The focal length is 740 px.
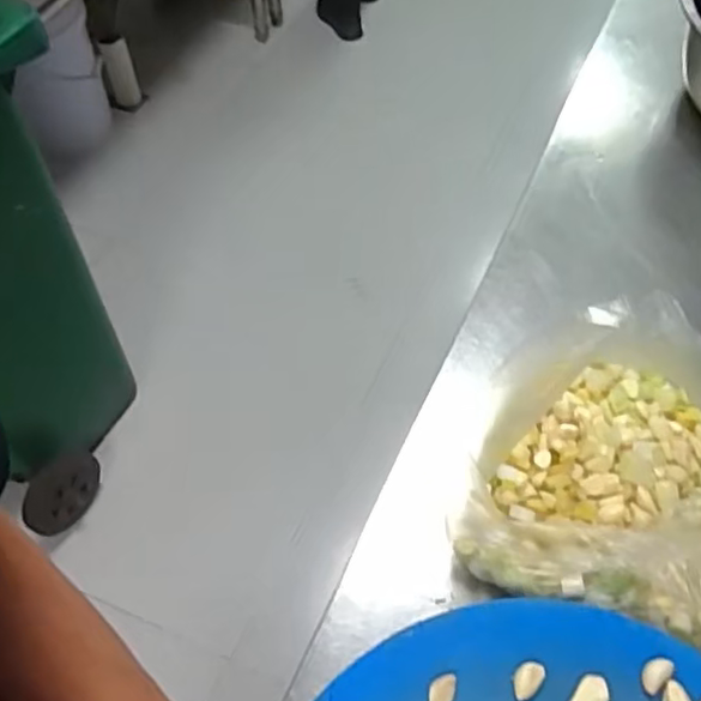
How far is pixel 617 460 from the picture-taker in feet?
2.038

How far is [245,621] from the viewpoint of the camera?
142.4 centimetres

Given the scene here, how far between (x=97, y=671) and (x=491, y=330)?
50.8 cm

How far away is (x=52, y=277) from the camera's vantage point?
132.5 cm

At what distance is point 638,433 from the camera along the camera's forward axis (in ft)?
2.058

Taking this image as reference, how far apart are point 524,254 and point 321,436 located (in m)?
1.062

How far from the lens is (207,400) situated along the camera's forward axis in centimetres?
188.6

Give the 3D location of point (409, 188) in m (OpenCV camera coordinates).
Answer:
(0.167, -0.442, 2.063)

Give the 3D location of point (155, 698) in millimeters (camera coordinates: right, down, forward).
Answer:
(-110, 199, 422)

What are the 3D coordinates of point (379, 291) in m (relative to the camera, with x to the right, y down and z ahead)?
(0.080, -0.148, 1.934)

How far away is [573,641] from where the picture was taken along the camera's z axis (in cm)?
52.3

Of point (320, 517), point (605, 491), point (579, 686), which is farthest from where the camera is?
point (320, 517)

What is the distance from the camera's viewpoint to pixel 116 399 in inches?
63.21

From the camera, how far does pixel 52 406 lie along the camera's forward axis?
4.507 ft

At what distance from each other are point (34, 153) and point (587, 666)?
3.552ft

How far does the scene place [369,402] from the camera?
1.829m

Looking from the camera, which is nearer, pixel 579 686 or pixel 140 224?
pixel 579 686

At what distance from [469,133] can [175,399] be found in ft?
3.714

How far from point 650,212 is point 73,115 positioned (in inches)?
70.41

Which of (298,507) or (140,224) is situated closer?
(298,507)

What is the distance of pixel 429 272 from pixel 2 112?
1.079 metres

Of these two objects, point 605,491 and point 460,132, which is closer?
point 605,491

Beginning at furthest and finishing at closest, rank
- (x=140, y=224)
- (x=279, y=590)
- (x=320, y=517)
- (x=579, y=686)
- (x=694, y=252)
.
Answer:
(x=140, y=224), (x=320, y=517), (x=279, y=590), (x=694, y=252), (x=579, y=686)
